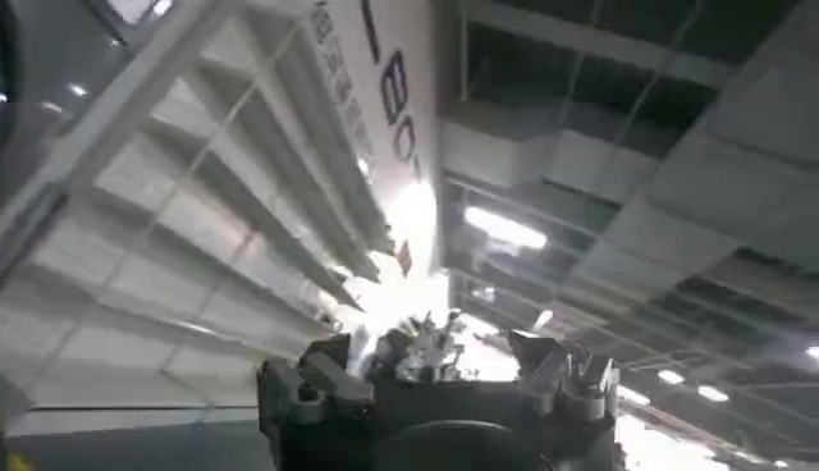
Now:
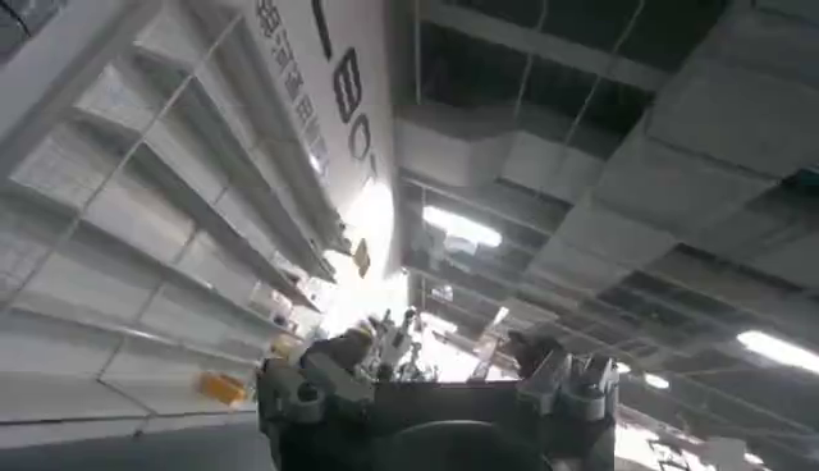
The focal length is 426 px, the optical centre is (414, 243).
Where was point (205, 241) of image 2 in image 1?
[260, 241]
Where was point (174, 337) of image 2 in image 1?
[230, 333]
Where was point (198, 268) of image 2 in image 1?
[253, 267]
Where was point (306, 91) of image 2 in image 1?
[354, 95]
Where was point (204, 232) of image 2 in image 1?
[259, 233]
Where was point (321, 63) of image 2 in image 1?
[369, 66]
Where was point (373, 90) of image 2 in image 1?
[418, 91]
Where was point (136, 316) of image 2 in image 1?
[198, 313]
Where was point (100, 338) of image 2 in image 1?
[166, 332]
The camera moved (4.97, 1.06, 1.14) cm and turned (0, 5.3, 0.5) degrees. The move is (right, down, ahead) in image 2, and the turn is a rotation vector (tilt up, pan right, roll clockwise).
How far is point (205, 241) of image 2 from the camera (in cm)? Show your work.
Same point in image 1: (260, 241)
Lens distortion: small
With the camera's turn undone = (260, 241) rotated by (0, -5.3, -0.5) degrees = (214, 242)
Disparity in x = 214 - 205 = 9 px, too small to triangulate
Estimated depth ≈ 258.0 cm
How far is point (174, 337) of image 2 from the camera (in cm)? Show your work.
Same point in image 1: (230, 333)
Lens distortion: small
With the camera's turn undone = (230, 333) rotated by (0, -5.3, -0.5) degrees = (182, 339)
Disparity in x = 182 - 174 = 8 px, too small to triangulate
Estimated depth ≈ 259.5 cm
